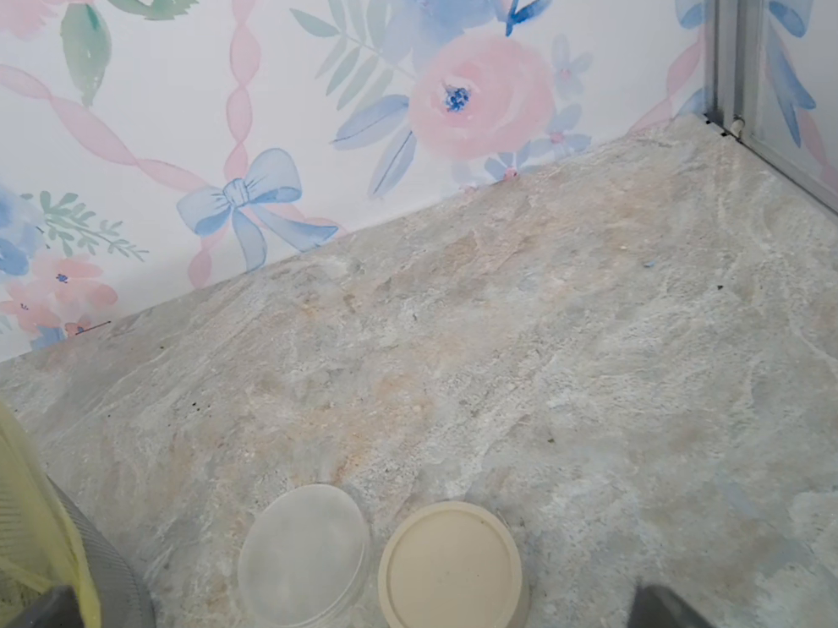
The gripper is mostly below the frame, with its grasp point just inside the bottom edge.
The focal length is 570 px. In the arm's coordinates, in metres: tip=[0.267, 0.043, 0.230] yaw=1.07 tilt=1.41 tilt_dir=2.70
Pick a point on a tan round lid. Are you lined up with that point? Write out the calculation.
Tan round lid: at (451, 563)
Where the gripper would land if it went straight down: below the image
Offset right in the image ≈ -0.028 m
Offset up in the image ≈ 0.124 m
Image right, in the arm's axes = (cos(yaw), sin(yaw)) = (cos(1.07), sin(1.07)) = (0.480, 0.877)
Image up, in the arm's axes = (-sin(yaw), cos(yaw)) = (-0.877, 0.480)
Move = offset right × image right + offset up × image up = -0.028 × (0.480, 0.877) + 0.124 × (-0.877, 0.480) = (-0.122, 0.035) m
Goal = tip + move = (0.267, 0.043) + (-0.122, 0.035) = (0.145, 0.078) m
Length of the move = √((-0.122)² + 0.035²) = 0.127 m
Lined up (within 0.02 m)? 0.127 ≥ 0.02, so no
